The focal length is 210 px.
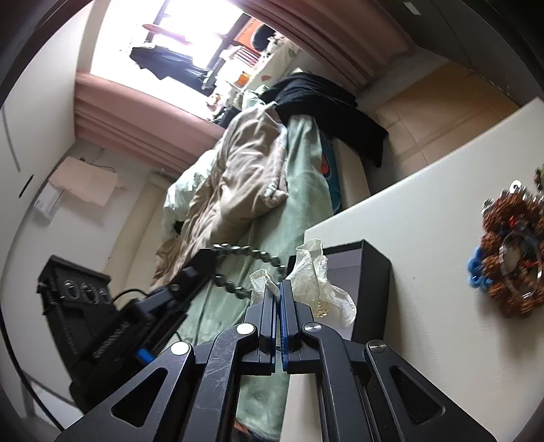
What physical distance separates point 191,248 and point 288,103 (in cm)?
68.0

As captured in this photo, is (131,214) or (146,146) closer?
(146,146)

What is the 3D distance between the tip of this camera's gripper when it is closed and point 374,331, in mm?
103

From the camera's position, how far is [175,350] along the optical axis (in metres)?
0.062

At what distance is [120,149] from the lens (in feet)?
5.703

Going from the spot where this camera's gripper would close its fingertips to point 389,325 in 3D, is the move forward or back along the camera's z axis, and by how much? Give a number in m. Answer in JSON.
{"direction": "forward", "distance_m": 0.037}

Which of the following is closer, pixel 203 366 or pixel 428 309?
pixel 203 366

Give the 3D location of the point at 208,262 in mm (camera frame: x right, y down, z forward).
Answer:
(-49, 21, 149)

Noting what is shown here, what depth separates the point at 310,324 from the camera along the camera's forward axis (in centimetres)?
8.1

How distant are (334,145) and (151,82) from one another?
2.007m

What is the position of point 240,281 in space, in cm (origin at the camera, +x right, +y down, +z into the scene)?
(-7.7, 10.6, 45.4)

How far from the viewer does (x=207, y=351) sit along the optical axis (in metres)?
0.069

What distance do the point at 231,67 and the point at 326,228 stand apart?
84.12 inches

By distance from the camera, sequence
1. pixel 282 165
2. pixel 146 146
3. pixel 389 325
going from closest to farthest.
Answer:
pixel 389 325 → pixel 282 165 → pixel 146 146

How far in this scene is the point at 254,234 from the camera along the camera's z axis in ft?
1.619

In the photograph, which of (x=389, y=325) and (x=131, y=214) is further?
(x=131, y=214)

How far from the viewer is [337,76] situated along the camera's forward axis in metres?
1.083

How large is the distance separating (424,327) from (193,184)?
4.189ft

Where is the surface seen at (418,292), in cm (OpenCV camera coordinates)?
(13.3, 5.5, 15.6)

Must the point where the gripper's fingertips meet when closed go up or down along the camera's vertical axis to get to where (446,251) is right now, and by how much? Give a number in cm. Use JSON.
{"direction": "up", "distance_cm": 2.1}

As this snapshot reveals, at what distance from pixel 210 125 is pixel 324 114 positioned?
132.7cm

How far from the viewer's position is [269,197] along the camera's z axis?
447 millimetres

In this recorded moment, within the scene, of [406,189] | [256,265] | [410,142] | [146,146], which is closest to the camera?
[406,189]

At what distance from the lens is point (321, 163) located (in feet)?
1.750

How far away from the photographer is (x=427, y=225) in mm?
171

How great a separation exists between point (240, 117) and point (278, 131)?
231 millimetres

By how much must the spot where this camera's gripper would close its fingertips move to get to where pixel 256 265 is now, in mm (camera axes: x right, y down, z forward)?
(-39, 28, 303)
